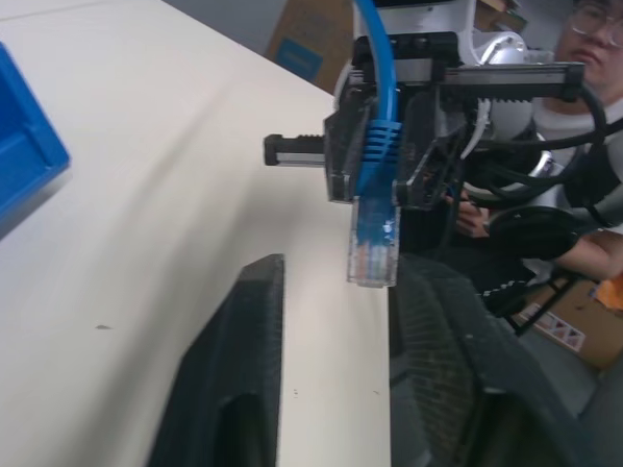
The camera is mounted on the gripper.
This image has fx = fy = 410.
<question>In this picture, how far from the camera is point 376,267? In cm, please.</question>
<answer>10.6 centimeters or so.</answer>
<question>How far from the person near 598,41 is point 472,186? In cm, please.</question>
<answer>Approximately 69.6 centimeters.</answer>
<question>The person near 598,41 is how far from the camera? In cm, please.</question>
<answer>The camera is 76.9 centimeters from the person near 598,41.</answer>
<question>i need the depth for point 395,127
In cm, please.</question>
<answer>Depth: 11.6 centimeters.</answer>
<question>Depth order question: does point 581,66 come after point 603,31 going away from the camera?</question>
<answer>no</answer>
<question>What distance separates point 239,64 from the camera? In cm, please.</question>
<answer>Around 56.2 centimeters.</answer>
